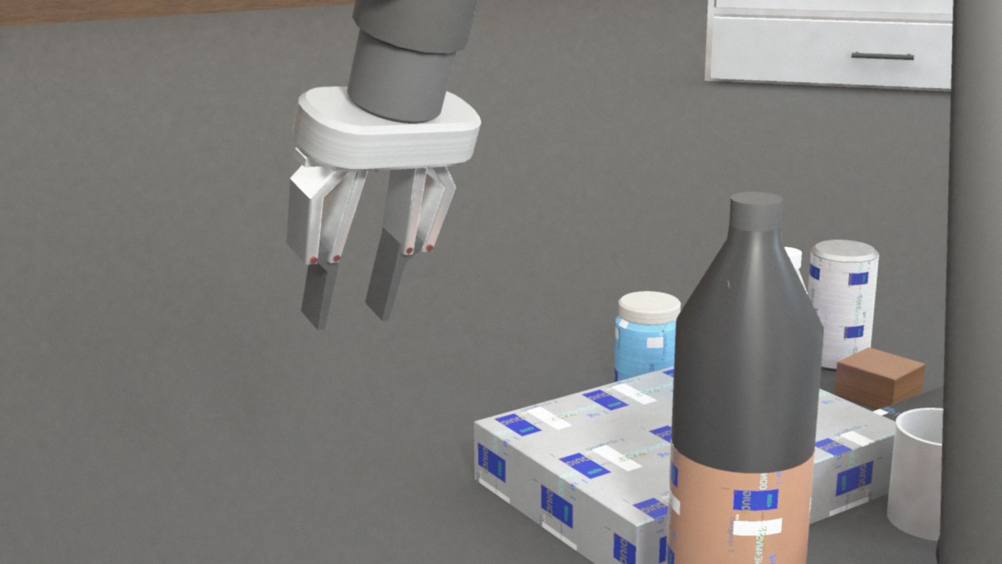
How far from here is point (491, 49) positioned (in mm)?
3435

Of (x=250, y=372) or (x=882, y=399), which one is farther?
(x=250, y=372)

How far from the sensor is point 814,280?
132.0 centimetres

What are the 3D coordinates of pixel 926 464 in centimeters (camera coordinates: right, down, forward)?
(32.1, 13.8, 99.5)

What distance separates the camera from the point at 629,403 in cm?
112.5

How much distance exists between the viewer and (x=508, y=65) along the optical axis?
317.9cm

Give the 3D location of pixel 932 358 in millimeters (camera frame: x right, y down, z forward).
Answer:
(447, 80, 1364)

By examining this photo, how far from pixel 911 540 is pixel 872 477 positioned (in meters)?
0.07

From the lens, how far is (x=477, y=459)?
1098 millimetres

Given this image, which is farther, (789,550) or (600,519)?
(600,519)

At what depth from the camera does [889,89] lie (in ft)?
9.36

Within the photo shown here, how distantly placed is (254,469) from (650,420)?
0.34 meters

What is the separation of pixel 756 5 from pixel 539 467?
2066mm

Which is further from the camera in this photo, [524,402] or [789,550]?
[524,402]

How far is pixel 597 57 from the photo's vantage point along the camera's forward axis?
3289 millimetres

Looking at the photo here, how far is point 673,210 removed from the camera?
1917 mm

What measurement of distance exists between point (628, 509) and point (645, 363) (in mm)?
280
